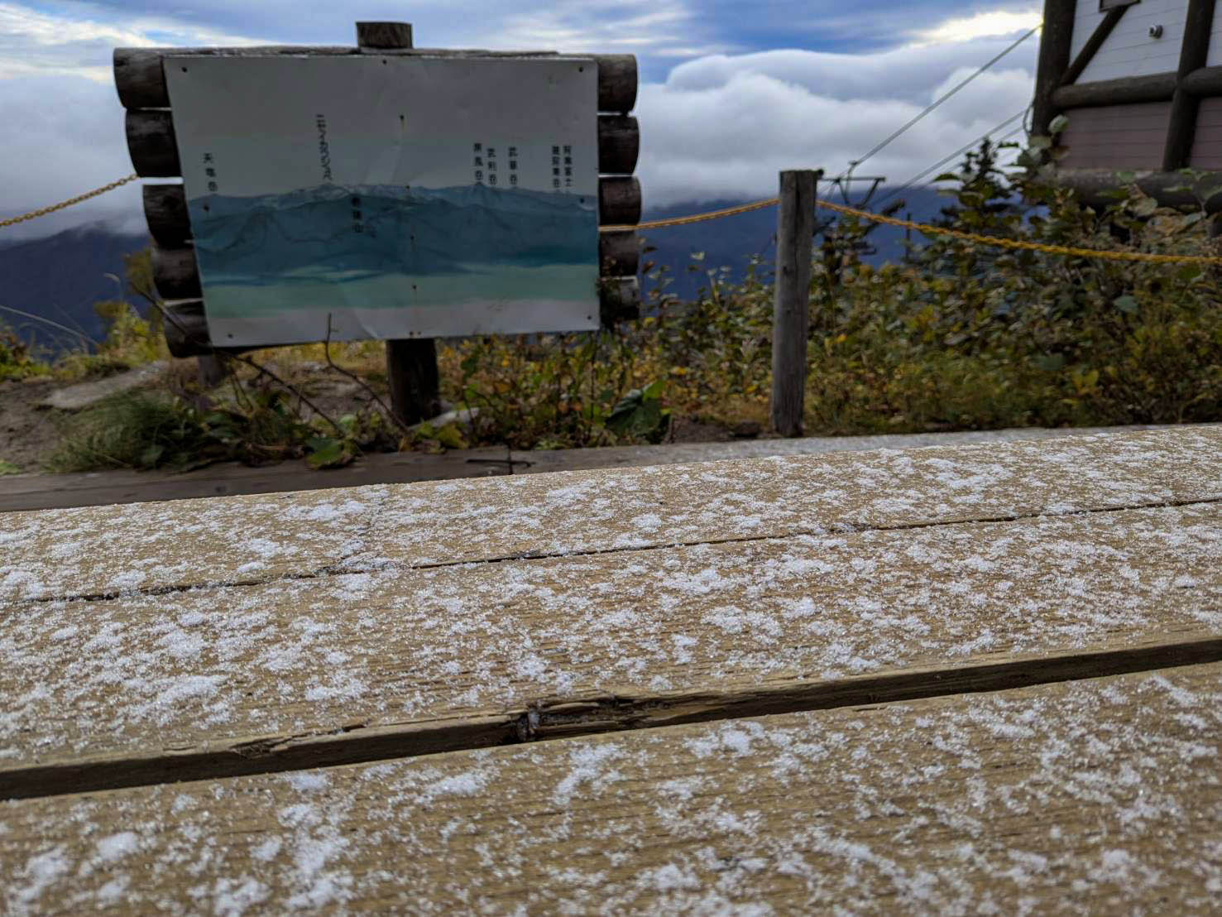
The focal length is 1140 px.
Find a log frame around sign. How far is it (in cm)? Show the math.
Location: (371, 40)
Edge pixels: (136, 169), (634, 165)
Apparent size = √((634 − 136)² + (169 − 165)²) = 498 px
Physical size ≈ 135.0 cm
Depth = focal length × physical size / apparent size = 1140 × 135.0 / 498 = 309.0 cm
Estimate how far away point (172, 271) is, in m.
3.064
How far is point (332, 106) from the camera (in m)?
3.014
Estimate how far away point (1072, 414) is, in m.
3.396
